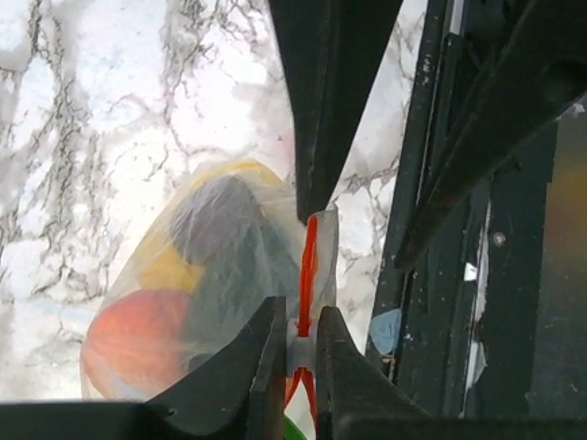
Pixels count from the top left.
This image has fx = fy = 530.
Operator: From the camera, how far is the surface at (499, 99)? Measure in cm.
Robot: 9.5 cm
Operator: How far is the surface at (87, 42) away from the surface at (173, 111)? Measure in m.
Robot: 0.084 m
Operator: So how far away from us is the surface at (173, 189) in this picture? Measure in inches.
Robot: 16.2 in
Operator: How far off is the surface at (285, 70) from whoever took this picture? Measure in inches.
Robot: 4.5 in
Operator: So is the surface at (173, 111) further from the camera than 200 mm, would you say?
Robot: yes
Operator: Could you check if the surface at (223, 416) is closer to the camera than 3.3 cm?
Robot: no
